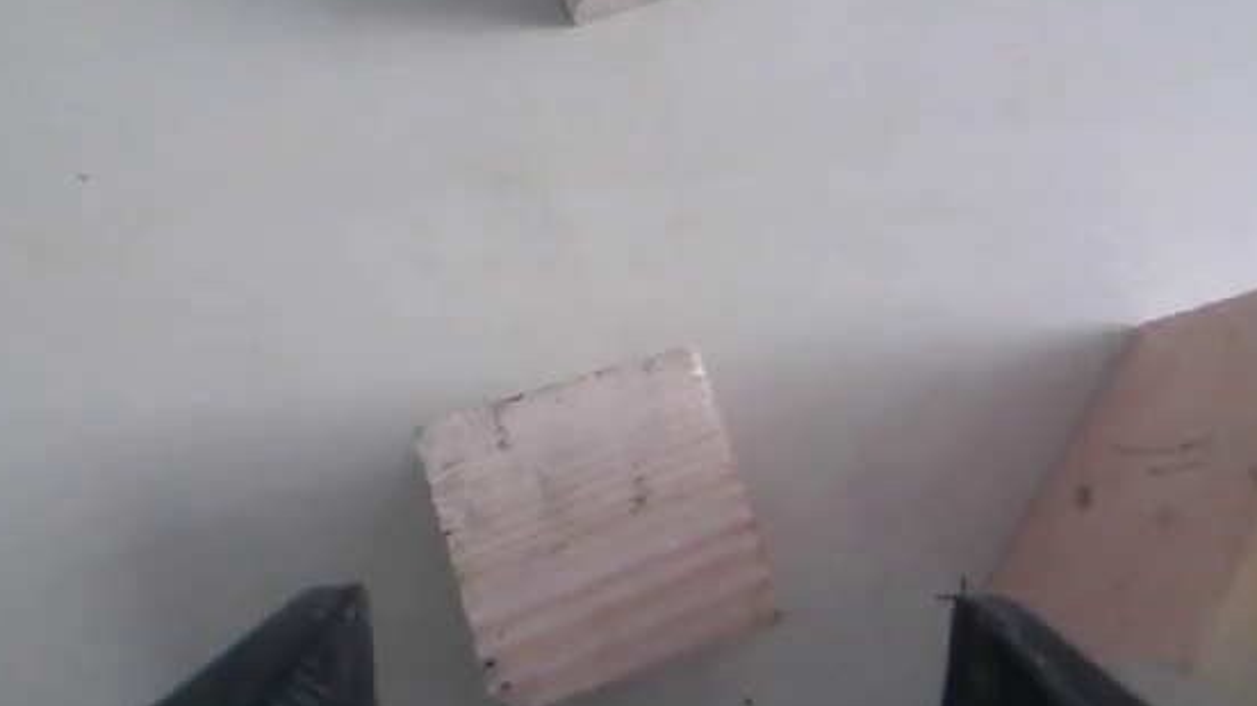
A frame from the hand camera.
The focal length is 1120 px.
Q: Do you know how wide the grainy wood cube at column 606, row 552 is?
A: Roughly 49 mm.
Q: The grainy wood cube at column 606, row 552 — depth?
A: Its depth is about 186 mm.
